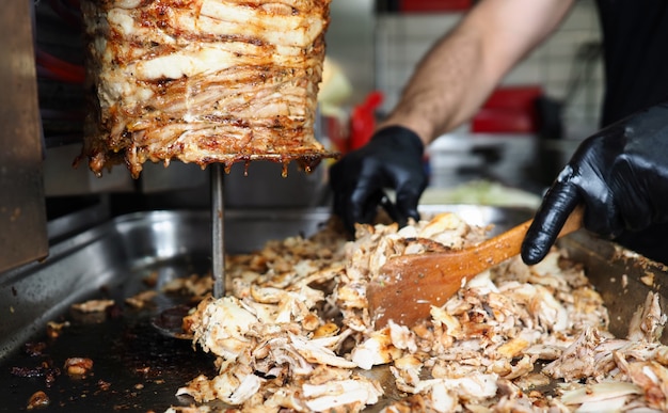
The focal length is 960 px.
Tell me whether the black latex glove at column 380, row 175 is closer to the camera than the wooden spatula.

No.

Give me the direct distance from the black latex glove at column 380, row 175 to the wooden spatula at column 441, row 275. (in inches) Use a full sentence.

The black latex glove at column 380, row 175 and the wooden spatula at column 441, row 275 sit about 7.9 inches from each other.

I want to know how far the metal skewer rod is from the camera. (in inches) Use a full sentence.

The metal skewer rod lies at roughly 38.0 inches from the camera.

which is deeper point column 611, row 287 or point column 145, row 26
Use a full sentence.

Comparing how far point column 611, row 287 and point column 145, row 26 are from the camera, the farther is point column 611, row 287.

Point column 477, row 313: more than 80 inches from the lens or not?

No.

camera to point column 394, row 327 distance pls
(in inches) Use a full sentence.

The camera sees point column 394, row 327 at a depth of 35.5 inches.

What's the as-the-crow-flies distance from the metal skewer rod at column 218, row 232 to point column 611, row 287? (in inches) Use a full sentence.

A straight line from the metal skewer rod at column 218, row 232 to point column 611, row 287 would be 16.0 inches long.

